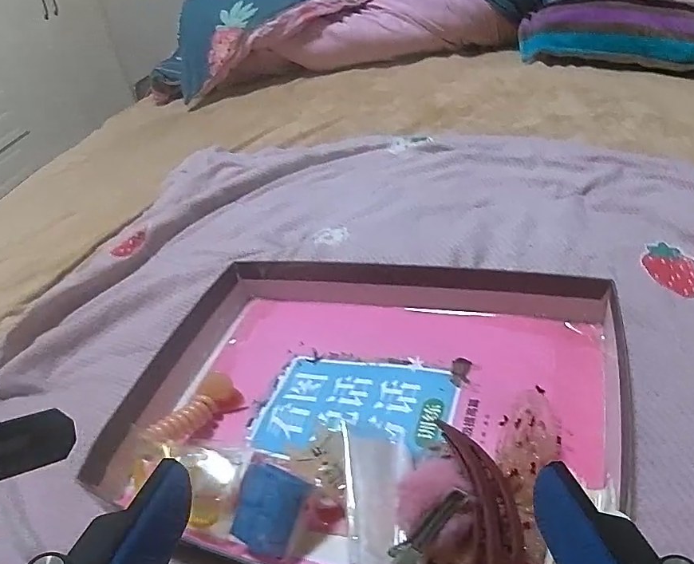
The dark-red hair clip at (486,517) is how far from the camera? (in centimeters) roughly 18.7 cm
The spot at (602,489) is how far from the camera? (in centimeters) roughly 21.6 cm
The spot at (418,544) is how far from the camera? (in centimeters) roughly 19.0 cm
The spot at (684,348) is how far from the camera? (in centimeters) roughly 27.6 cm
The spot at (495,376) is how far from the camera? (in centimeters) roughly 30.1 cm
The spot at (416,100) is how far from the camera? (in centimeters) roughly 83.9 cm
